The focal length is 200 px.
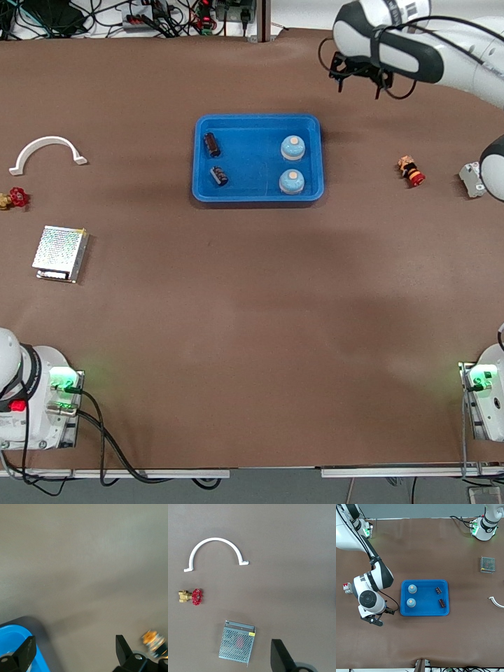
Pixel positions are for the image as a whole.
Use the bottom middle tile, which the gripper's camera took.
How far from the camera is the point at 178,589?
62.1 cm

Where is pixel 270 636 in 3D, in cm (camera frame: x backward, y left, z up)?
(-67.2, -5.7, -15.7)

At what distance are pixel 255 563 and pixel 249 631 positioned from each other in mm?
215

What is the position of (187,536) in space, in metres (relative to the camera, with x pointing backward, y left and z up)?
(-0.580, 0.196, 0.159)

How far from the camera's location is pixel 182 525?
0.571 m

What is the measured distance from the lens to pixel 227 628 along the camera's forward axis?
24.95 inches

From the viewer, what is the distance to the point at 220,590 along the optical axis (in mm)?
627

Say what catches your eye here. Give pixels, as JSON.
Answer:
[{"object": "metal mesh box", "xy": [237, 640]}]

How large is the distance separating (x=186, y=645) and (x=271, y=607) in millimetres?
318

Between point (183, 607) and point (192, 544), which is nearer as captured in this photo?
point (192, 544)

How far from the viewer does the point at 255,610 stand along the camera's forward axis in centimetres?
64.9

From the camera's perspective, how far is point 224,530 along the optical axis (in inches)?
22.86

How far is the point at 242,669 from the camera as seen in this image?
700 millimetres

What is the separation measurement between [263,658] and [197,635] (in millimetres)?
236

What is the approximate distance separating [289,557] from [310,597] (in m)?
0.142

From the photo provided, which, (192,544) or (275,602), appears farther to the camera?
(275,602)

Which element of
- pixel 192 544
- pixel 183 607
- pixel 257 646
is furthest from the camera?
pixel 257 646

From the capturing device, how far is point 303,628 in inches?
26.37
